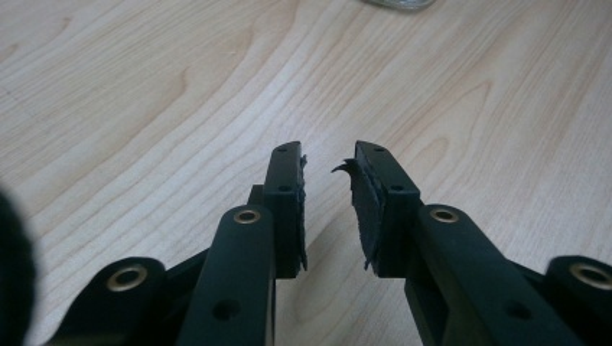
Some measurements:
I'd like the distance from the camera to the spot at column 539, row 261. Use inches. Approx. 4.7 inches
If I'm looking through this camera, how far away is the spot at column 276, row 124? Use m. Approx. 0.153 metres
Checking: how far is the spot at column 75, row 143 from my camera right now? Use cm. Approx. 14.9 centimetres
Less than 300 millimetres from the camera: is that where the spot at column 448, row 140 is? Yes
